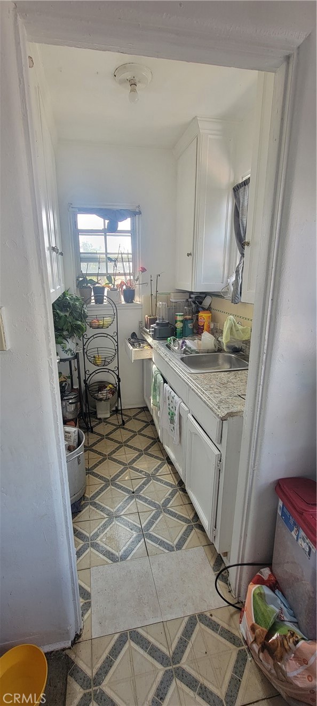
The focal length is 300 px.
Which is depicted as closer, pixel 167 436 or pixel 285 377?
pixel 285 377

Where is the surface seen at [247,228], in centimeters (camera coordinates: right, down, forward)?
(46, -65, 157)

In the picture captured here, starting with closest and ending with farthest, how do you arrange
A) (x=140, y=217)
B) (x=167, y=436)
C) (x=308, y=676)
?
1. (x=308, y=676)
2. (x=167, y=436)
3. (x=140, y=217)

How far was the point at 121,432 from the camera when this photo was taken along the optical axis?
110 inches

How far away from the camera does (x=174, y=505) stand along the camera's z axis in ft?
6.42

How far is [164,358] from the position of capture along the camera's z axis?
7.02 ft

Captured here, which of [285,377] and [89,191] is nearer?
[285,377]

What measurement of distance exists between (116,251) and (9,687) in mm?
2791

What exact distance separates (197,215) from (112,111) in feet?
2.85

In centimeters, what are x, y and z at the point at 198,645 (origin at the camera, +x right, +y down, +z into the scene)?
(16, 118, 123)

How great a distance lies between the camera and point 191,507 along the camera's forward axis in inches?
76.6

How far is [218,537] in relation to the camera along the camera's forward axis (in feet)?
4.83

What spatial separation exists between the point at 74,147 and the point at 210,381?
2.27 metres

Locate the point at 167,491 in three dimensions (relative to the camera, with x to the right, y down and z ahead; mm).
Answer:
(60, 948, 2080)

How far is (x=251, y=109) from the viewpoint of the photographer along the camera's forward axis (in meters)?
1.92

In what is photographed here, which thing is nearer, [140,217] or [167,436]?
[167,436]

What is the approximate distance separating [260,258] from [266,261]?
3cm

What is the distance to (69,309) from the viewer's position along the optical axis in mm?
2223

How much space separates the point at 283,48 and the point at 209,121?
1.42 metres

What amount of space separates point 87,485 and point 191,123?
105 inches

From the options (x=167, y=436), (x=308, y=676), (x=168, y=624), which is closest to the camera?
(x=308, y=676)

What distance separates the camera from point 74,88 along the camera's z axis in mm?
1741

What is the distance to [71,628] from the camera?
1.20 m
